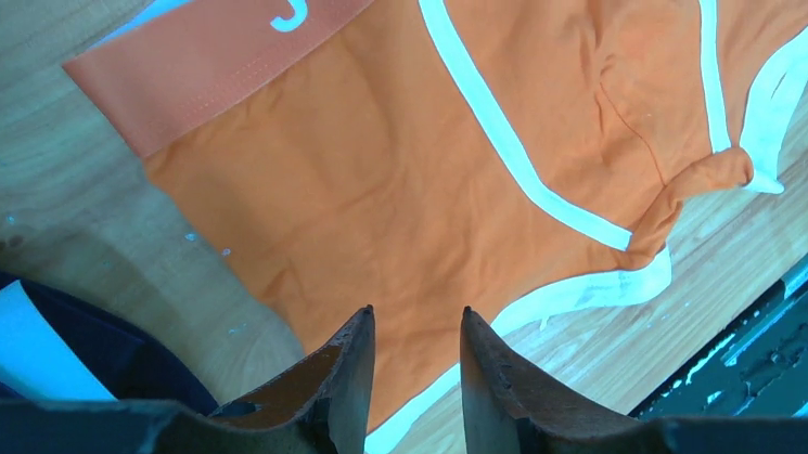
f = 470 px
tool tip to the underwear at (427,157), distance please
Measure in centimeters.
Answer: 7.1 cm.
